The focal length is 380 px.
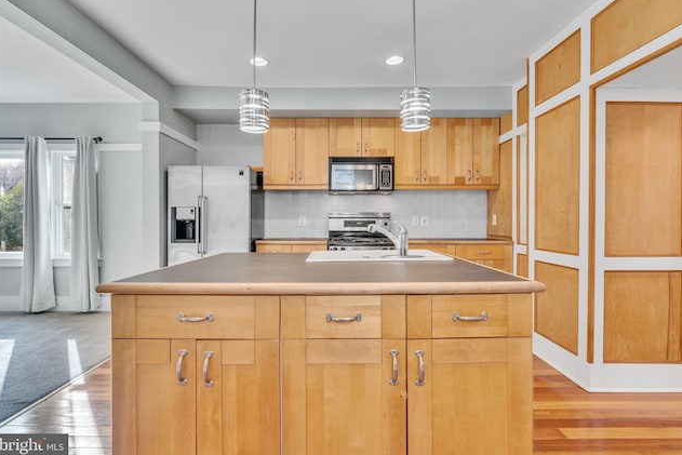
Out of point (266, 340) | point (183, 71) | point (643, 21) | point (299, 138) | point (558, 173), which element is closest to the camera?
point (266, 340)

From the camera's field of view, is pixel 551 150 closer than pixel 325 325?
No

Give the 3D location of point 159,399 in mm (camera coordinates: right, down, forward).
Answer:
(-649, 614, 1354)

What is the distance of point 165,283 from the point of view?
1351 millimetres

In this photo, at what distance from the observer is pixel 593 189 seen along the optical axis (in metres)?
2.51

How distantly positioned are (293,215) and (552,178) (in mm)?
2888

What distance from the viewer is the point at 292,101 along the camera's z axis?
4.05m

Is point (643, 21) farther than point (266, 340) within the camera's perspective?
Yes

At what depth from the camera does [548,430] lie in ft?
6.70

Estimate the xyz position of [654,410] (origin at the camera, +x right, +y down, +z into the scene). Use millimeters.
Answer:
(1872, 1091, 2276)

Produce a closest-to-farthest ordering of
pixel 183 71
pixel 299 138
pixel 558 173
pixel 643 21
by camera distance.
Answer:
pixel 643 21, pixel 558 173, pixel 183 71, pixel 299 138

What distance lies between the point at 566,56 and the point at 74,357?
4.51 meters

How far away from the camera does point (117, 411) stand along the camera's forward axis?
1.34 metres

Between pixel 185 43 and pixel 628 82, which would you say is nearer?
pixel 628 82

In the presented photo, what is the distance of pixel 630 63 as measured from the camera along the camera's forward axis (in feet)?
7.12

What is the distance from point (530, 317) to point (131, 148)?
4.73 m

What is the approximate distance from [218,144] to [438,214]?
9.53ft

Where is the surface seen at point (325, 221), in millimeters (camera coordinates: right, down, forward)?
(-189, -81, 4734)

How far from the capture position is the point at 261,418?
53.2 inches

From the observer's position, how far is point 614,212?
2533 mm

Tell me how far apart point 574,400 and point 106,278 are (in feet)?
16.0

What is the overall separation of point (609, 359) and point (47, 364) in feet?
13.4

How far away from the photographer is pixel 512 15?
268 centimetres
